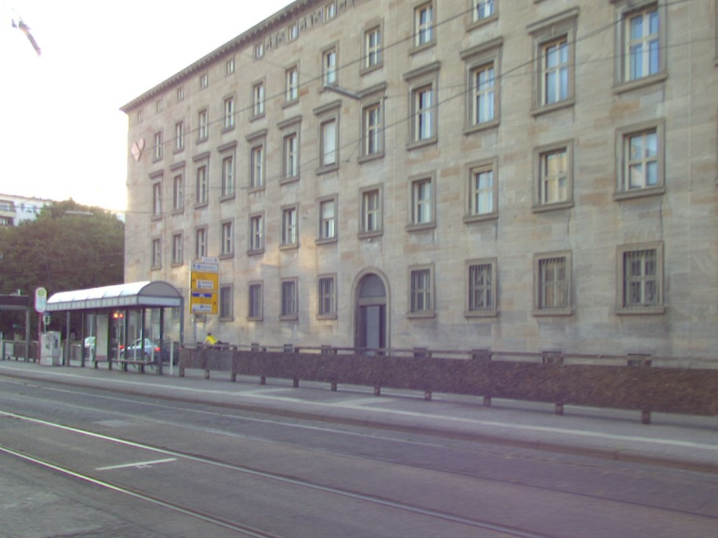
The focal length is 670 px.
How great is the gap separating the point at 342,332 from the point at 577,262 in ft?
43.6

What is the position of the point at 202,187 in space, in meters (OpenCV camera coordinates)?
(-11.27, -5.68, 47.79)

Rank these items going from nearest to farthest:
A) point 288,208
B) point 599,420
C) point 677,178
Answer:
point 599,420 < point 677,178 < point 288,208

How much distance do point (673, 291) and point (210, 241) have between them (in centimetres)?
3020

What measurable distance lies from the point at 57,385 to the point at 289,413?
11.0 meters

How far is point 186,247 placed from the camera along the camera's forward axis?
157ft

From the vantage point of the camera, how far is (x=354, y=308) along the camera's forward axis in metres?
35.1

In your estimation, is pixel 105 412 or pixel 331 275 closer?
pixel 105 412

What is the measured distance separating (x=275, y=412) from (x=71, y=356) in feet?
62.0

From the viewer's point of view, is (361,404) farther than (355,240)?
No

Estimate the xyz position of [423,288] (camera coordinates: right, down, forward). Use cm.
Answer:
(295, 92, 3194)

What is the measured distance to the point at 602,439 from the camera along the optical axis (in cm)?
915

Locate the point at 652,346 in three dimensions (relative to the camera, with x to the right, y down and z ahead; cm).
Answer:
(1011, 268, 2420)

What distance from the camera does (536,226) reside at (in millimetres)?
27831

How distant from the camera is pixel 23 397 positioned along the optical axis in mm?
16126

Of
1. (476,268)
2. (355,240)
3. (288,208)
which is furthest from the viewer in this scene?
(288,208)

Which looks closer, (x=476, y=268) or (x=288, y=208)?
(x=476, y=268)

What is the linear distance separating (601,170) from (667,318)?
5852 millimetres

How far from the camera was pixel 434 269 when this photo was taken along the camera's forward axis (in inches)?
1235

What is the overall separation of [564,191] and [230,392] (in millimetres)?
17159

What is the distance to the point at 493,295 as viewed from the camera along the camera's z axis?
2899cm

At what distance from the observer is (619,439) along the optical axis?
9240 millimetres

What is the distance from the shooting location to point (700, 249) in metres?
23.5
